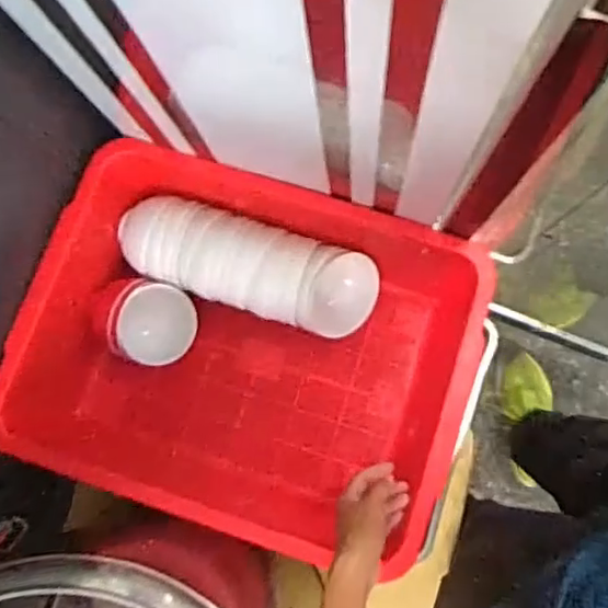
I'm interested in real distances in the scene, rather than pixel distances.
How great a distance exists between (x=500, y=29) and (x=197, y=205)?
60.8 cm

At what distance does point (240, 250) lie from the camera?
0.909m

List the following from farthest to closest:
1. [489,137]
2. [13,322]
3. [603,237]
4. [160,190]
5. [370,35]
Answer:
1. [603,237]
2. [160,190]
3. [13,322]
4. [489,137]
5. [370,35]

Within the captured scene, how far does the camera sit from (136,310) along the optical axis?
933mm

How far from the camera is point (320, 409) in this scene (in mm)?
984

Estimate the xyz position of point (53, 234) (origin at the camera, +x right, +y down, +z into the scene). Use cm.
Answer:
(-31.5, -8.7, 88.8)

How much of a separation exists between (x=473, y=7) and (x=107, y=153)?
644 mm

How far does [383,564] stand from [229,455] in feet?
0.940

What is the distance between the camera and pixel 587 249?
1.496 metres

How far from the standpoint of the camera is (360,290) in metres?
0.972

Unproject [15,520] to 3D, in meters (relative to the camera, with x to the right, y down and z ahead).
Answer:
(-0.293, 0.221, 0.732)

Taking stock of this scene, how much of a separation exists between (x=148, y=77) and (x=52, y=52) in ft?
0.349

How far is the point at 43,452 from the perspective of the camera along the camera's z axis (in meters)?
0.865

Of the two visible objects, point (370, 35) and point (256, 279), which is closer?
point (370, 35)

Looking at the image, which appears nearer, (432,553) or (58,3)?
(58,3)

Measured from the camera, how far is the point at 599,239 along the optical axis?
148.9 centimetres

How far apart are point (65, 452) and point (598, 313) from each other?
1.158 m

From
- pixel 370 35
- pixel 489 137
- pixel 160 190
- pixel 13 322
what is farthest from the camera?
pixel 160 190

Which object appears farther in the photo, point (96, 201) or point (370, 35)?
point (96, 201)

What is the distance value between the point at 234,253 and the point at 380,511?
0.372 meters

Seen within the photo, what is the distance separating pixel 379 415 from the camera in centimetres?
96.6

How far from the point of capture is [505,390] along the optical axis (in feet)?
4.764

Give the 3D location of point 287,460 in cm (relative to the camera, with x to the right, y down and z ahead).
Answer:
(-2.2, 21.7, 96.7)
